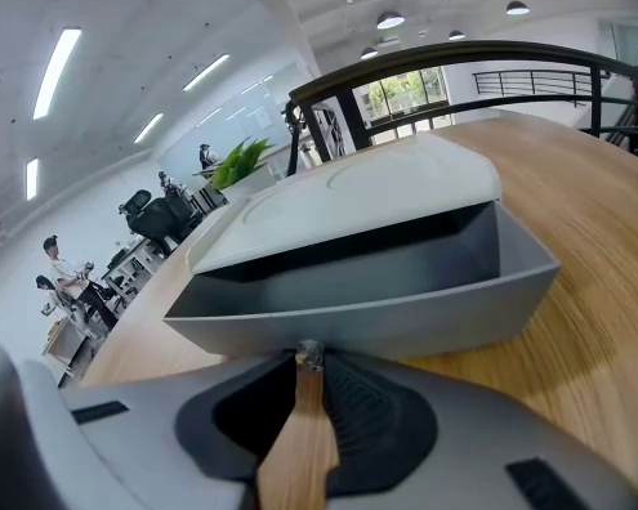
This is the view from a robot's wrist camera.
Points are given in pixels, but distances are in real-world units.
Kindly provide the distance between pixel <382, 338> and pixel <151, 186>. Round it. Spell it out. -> Six hundred sixty-seven centimetres
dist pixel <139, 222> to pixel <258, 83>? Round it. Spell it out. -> Four hundred ten centimetres
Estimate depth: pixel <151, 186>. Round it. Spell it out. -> Four hundred twenty-eight centimetres
